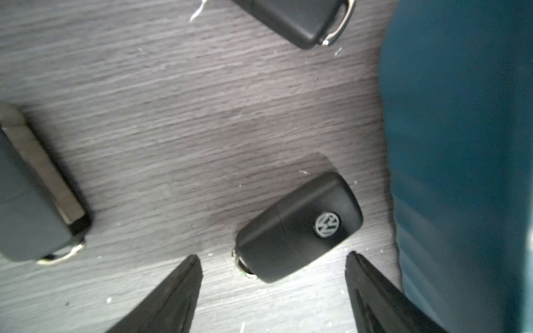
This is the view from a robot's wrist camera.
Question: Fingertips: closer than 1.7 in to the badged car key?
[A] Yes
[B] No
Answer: A

